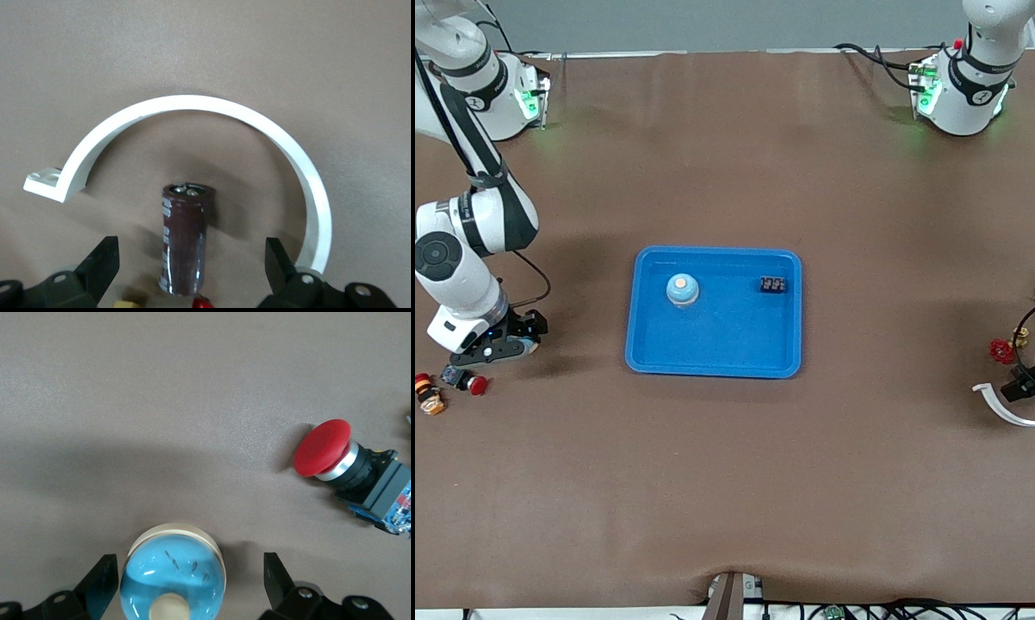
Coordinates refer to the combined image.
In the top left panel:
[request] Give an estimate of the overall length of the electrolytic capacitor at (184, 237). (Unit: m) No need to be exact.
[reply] My estimate is 0.07 meters.
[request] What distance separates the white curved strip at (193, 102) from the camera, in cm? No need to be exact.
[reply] I'd say 13 centimeters.
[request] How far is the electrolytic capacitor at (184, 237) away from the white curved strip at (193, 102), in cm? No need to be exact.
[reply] Estimated: 8 centimeters.
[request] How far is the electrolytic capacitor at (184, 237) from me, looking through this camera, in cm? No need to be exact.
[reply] Estimated at 14 centimeters.
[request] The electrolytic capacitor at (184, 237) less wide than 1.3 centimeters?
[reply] no
